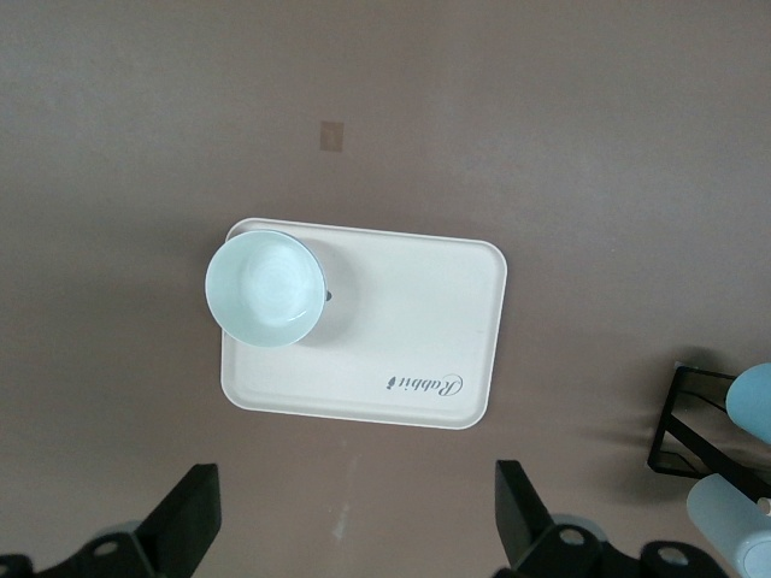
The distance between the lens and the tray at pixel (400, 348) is 20.9 in.
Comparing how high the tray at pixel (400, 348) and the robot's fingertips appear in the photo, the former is higher.
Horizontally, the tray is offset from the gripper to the right.
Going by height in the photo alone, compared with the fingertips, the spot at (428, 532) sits lower.
